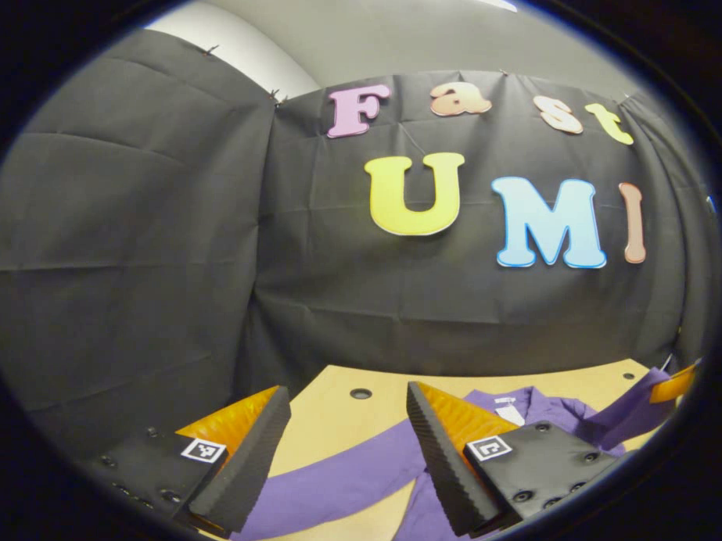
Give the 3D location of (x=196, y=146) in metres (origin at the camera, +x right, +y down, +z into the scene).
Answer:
(-0.662, -0.585, 0.740)

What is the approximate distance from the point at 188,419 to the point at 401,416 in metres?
0.798

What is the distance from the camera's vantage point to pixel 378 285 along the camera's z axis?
0.854m

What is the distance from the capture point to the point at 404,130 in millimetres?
886

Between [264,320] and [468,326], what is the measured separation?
83.7 centimetres

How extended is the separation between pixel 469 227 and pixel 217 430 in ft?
2.739

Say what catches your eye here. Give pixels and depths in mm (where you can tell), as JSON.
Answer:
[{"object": "flat sleeve", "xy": [333, 479]}, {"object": "table", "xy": [333, 414], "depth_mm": 472}, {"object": "lifted sleeve", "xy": [630, 414]}]

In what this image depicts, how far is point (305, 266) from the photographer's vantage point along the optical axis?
3.201 ft

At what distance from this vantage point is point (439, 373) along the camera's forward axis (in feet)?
2.436

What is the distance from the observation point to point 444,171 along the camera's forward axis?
807 millimetres

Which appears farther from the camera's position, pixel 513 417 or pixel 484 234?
pixel 484 234

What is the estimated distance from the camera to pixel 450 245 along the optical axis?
0.775 metres

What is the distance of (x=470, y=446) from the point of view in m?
0.065

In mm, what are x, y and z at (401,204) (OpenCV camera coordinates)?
(147, -267, 857)

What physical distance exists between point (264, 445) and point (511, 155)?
103.6cm

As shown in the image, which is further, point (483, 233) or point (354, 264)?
point (354, 264)

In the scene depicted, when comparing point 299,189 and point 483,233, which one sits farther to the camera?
point 299,189

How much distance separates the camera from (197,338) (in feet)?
2.477
